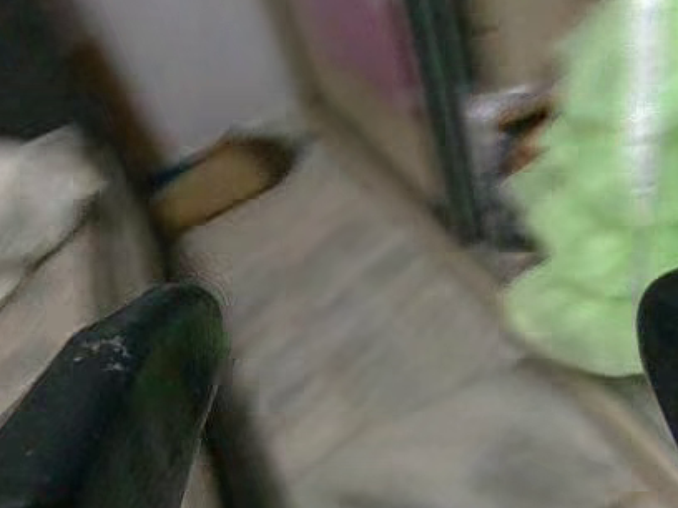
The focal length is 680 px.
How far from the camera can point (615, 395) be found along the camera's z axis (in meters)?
0.828

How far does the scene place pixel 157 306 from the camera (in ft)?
0.282

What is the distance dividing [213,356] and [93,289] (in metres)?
0.773

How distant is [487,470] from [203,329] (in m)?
0.903

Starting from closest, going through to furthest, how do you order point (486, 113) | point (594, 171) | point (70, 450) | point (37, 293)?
point (70, 450) → point (594, 171) → point (37, 293) → point (486, 113)

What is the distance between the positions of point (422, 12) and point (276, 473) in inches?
27.70

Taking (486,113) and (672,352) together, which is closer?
(672,352)

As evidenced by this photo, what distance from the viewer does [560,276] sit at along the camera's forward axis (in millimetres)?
737

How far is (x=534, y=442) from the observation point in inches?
36.68

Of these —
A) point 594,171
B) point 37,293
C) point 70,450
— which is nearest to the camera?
point 70,450

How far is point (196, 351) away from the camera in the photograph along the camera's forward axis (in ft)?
0.305

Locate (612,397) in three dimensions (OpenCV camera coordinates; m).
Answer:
(0.347, 0.183, 0.828)

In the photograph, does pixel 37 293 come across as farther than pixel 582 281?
Yes

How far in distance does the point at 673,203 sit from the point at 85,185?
0.726 m

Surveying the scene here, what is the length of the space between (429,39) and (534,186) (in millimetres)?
307

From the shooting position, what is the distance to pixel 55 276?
86.1 cm

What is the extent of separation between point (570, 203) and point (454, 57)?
0.352 metres

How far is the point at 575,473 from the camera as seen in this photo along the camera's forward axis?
0.873 meters

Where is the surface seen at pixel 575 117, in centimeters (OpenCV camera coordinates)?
(23.9, -13.9, 67.2)

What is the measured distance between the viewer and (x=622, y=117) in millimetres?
617

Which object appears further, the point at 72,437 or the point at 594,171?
the point at 594,171

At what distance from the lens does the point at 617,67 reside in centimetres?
61.2

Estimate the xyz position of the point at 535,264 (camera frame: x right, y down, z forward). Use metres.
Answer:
(0.237, 0.013, 0.799)
